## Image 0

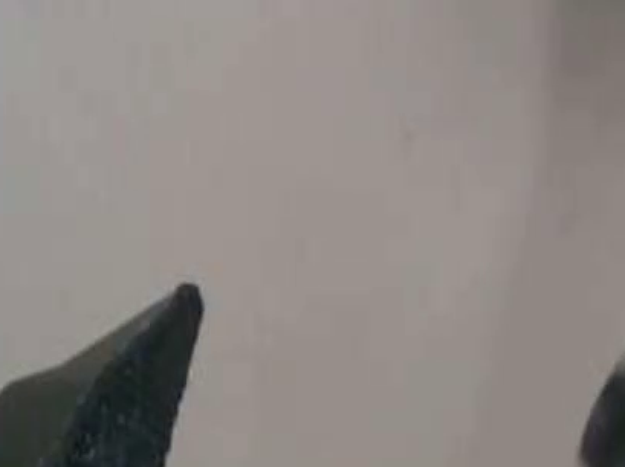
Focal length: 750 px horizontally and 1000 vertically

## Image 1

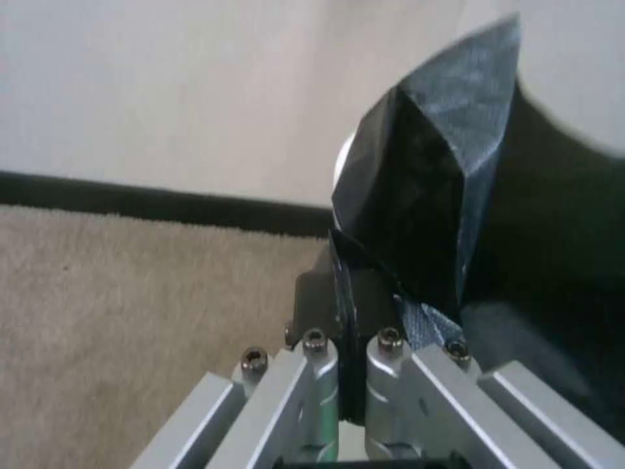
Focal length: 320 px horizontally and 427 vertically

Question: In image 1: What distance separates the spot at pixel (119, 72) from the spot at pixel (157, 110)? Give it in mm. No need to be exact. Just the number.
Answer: 62

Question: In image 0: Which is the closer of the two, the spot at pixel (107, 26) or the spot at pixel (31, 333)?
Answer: spot at pixel (107, 26)

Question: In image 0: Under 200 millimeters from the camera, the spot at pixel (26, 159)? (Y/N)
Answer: N

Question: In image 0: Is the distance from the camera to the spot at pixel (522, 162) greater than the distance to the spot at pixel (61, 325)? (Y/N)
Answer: N

